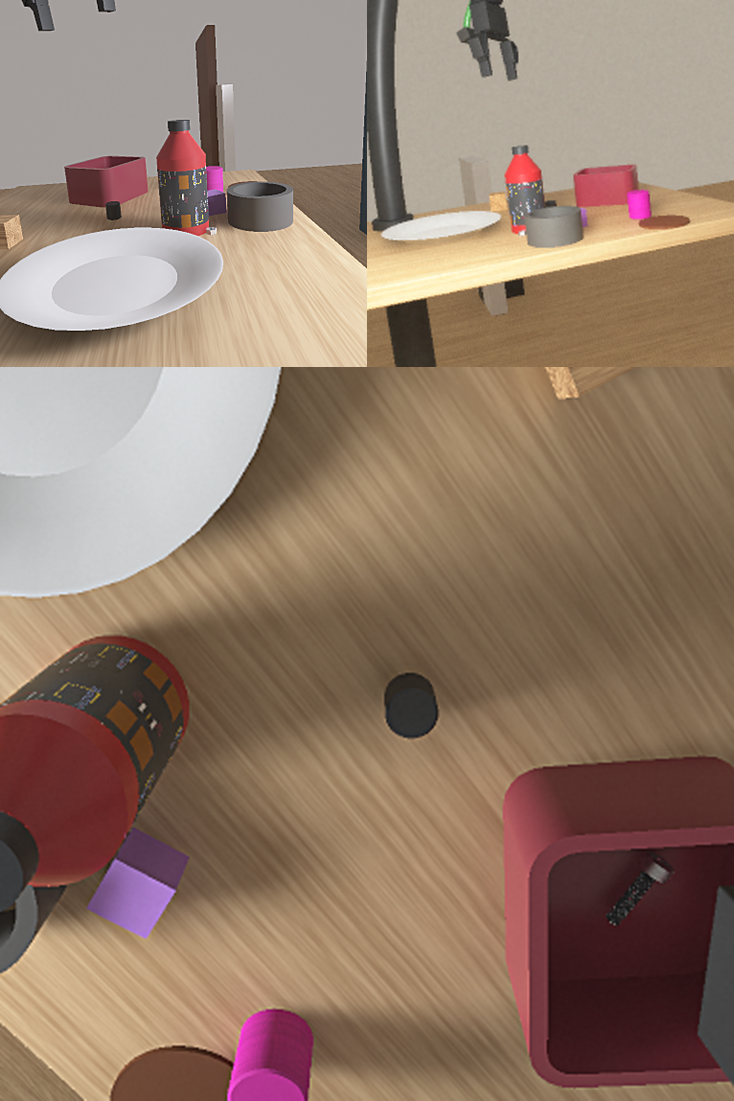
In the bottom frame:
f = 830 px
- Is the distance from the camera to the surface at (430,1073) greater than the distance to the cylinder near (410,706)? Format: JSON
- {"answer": true}
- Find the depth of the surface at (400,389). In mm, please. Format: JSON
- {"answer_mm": 341}
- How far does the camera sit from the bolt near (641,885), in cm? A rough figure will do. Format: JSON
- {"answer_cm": 41}
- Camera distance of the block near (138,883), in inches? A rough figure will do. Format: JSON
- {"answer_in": 15}
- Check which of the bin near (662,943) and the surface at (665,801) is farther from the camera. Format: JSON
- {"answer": "bin near (662,943)"}
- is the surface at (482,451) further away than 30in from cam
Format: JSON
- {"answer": false}
